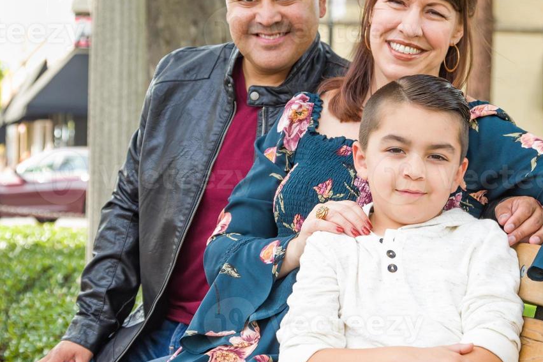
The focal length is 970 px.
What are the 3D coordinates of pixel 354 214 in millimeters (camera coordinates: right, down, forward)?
(195, 79, 2274)

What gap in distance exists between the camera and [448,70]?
2.73 m

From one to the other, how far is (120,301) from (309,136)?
873 mm

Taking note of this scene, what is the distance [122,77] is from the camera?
4.98m

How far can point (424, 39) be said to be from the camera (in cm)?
254

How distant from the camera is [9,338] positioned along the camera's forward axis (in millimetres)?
5954

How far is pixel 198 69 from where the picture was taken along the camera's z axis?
10.5 feet

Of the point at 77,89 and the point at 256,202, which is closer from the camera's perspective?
the point at 256,202

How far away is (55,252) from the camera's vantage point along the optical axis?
717 centimetres

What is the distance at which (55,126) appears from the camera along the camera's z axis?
3115 cm

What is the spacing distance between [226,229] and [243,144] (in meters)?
0.50

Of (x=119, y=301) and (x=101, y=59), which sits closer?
(x=119, y=301)

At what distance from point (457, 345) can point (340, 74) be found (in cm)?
133

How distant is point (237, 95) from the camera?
125 inches

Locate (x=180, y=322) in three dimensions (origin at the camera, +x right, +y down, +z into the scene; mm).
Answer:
(-277, 428, 2941)

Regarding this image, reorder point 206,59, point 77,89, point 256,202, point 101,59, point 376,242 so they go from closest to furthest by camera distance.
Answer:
point 376,242
point 256,202
point 206,59
point 101,59
point 77,89

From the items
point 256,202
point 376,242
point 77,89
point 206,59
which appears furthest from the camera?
point 77,89

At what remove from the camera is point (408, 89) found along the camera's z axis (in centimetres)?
223

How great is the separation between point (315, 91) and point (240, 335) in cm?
98

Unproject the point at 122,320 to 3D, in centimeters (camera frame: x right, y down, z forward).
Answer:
(-48, 45, 312)

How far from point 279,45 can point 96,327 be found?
1.05 m

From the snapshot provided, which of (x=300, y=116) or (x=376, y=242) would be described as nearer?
(x=376, y=242)

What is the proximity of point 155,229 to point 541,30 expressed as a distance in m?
22.4
